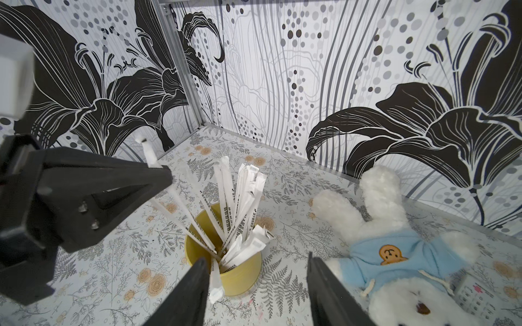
claw tip to the small mustard-yellow cylindrical cup distance: 22.5 cm.
the blue shirt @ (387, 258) side relative to gripper (left/right): Right.
the blue shirt camera range: 30.0 cm.
